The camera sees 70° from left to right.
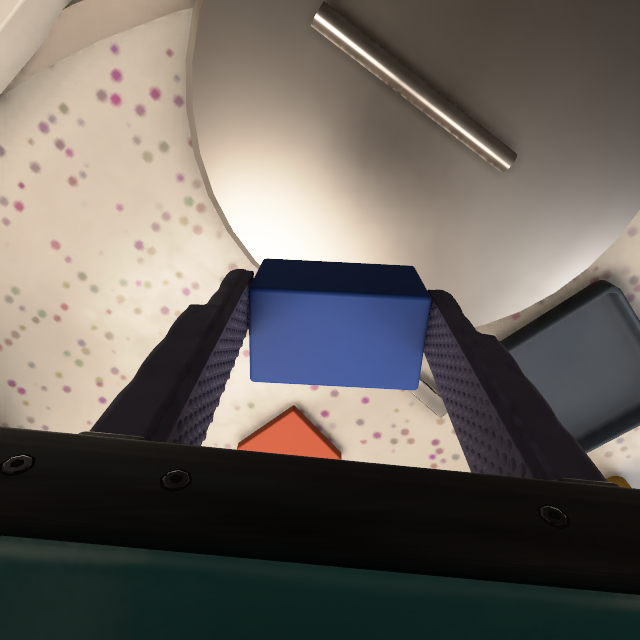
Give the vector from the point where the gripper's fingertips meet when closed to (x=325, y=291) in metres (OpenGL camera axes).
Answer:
(-0.006, 0.005, 0.021)

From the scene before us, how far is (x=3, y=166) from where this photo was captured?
38.7 cm

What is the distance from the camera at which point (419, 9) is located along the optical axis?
1.018 ft

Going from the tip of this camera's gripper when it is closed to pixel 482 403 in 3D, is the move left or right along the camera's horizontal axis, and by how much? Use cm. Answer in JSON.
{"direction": "right", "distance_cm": 3.7}

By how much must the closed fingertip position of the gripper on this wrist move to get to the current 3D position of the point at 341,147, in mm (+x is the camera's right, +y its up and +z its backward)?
(8, 123, -139)

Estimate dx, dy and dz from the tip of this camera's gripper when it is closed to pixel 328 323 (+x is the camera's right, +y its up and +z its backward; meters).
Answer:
(-0.005, -0.008, 0.017)

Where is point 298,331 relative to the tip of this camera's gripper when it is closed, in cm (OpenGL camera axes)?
(-1.7, -1.2, 1.5)

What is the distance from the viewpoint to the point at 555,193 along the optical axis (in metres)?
0.355

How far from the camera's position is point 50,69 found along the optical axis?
35.7cm

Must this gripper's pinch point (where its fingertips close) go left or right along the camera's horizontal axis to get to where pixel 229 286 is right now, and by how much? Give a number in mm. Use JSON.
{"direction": "left", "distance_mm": 44}

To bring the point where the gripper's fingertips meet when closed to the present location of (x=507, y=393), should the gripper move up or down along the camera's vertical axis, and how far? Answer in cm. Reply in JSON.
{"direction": "down", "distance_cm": 2.7}

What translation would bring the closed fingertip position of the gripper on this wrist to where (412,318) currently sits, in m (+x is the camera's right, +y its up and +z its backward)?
(0.030, -0.006, 0.019)

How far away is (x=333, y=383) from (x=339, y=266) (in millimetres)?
56

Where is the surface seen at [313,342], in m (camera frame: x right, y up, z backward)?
(-0.003, -0.010, -0.195)

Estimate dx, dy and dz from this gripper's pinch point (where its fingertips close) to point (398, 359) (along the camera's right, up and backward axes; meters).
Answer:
(0.026, -0.024, 0.011)

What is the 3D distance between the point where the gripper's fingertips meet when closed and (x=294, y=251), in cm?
18.2

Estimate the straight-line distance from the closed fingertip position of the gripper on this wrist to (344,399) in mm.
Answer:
277

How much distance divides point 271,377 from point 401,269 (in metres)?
0.079

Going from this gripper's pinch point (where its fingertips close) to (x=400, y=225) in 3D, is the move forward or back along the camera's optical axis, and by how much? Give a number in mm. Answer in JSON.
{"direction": "forward", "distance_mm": 161}

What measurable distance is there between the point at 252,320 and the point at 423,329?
0.071 m
